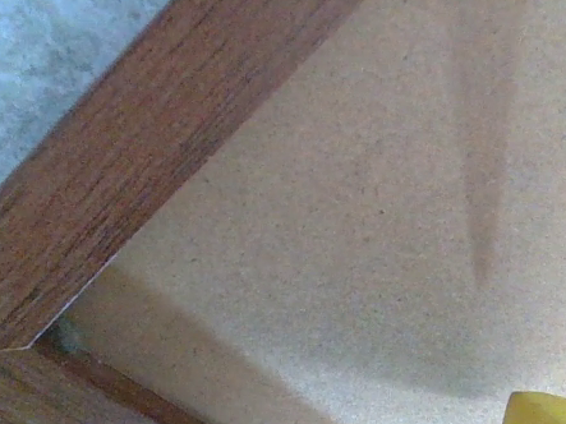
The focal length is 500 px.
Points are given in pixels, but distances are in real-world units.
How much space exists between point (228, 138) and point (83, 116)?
0.71 inches

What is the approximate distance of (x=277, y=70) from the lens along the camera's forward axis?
0.066m

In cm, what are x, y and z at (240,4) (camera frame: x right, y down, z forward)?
(-0.5, -2.5, 6.2)

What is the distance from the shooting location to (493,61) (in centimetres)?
8.0

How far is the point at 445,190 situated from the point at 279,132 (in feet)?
0.101

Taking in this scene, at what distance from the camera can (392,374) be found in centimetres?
9.6

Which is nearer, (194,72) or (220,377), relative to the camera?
(194,72)

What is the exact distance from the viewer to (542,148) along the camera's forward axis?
0.086 m

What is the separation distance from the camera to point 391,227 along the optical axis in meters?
0.084

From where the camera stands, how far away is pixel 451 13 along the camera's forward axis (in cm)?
7.5

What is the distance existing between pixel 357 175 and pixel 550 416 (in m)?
0.049

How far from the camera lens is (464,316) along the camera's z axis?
3.74 inches

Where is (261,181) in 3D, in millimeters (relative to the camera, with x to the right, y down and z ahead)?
(-3, -4, 75)

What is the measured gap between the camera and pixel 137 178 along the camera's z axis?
6.5cm

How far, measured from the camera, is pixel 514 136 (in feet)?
0.276

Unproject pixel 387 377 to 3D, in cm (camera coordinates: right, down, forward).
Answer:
(2.0, 3.2, 9.6)

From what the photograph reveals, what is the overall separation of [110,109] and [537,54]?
0.218ft

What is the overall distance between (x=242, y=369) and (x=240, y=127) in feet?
0.139

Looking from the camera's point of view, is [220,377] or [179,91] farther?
[220,377]
